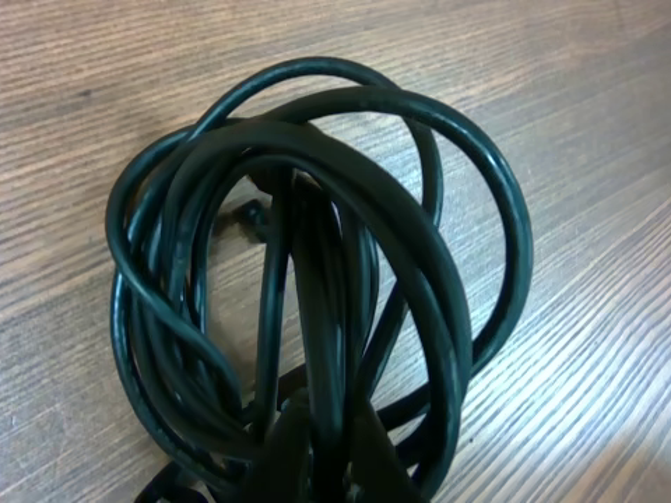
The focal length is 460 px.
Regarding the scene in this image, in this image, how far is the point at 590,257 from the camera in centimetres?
28.6

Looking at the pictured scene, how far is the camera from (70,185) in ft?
0.479

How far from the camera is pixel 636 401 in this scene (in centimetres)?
30.2

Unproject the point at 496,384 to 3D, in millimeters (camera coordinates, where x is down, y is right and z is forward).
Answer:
(70, 84, 237)

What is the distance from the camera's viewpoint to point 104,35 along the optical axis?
0.154 meters

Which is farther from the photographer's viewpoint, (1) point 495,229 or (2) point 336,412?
(1) point 495,229

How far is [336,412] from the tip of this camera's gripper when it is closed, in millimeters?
14

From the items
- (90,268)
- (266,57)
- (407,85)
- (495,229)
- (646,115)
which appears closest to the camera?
(90,268)

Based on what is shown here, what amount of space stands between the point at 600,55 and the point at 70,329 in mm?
350

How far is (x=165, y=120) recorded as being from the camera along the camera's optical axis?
0.162 m

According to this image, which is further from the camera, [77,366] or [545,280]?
[545,280]

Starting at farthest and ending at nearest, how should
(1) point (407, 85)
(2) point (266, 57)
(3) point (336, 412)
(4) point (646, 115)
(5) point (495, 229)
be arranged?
(4) point (646, 115), (5) point (495, 229), (1) point (407, 85), (2) point (266, 57), (3) point (336, 412)

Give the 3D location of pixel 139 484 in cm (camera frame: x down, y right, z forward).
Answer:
(7.8, -6.6, 15.0)

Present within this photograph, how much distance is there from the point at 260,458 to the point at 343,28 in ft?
0.627

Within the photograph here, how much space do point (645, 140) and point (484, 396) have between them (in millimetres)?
237

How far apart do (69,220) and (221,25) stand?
0.093 meters

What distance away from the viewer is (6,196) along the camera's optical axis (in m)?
0.137

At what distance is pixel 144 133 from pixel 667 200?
14.42 inches

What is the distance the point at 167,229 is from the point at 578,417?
0.263 m

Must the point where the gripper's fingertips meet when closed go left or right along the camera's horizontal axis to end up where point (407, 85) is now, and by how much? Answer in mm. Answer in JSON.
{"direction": "right", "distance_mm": 37}

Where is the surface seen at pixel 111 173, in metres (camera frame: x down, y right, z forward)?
(-0.026, -0.076, 0.152)

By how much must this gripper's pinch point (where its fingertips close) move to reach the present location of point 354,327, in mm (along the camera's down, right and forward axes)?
(-18, 6, 2)

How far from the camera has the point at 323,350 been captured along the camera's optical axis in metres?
0.087

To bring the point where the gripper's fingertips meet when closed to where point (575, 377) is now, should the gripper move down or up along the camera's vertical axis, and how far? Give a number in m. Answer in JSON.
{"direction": "down", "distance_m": 0.042}

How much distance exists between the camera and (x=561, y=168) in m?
0.277

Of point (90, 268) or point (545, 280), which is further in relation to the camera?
point (545, 280)

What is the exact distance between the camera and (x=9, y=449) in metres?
0.133
